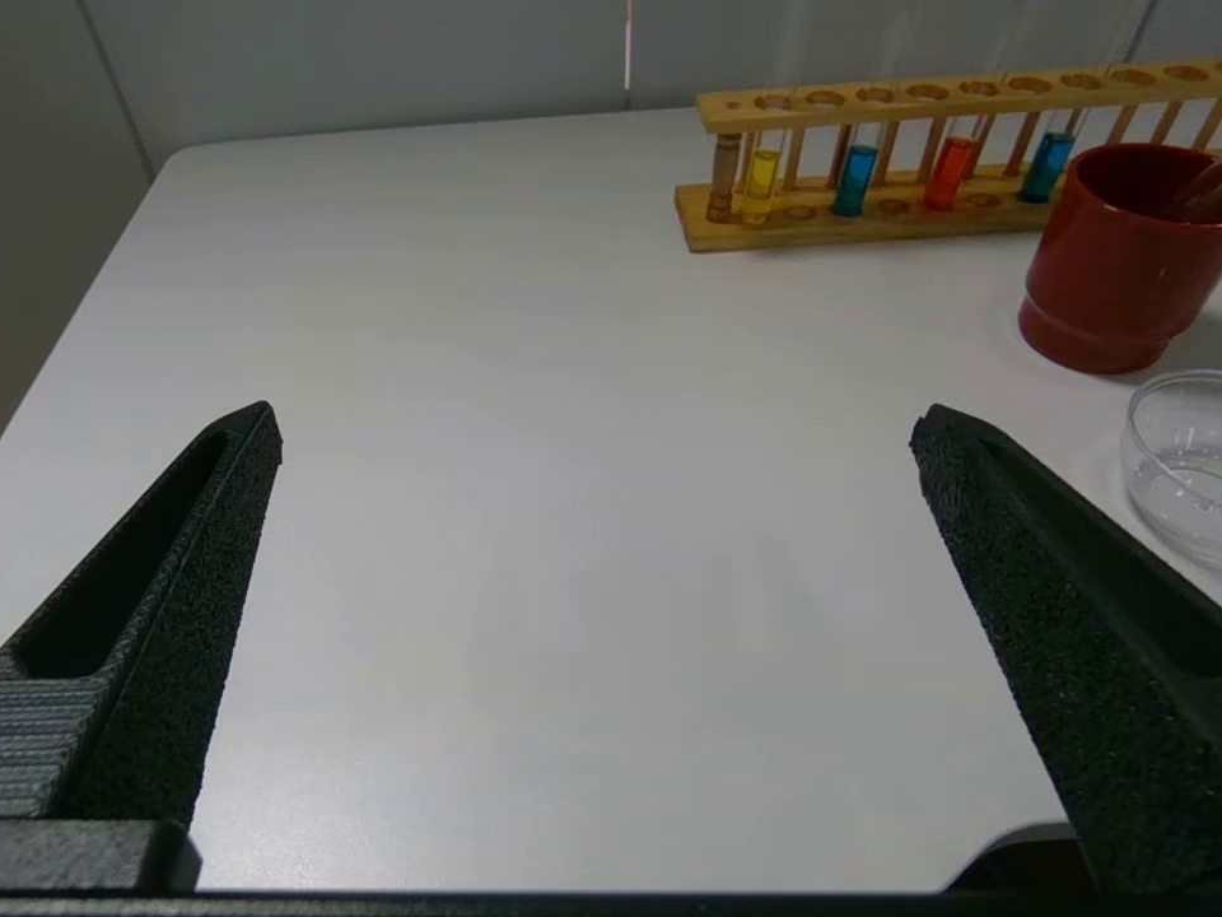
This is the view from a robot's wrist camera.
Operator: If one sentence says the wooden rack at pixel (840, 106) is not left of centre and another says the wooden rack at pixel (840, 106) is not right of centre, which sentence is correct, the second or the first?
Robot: the first
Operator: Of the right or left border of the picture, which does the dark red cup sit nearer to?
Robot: right
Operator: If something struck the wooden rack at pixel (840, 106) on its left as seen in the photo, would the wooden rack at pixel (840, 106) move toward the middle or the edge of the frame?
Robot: the edge
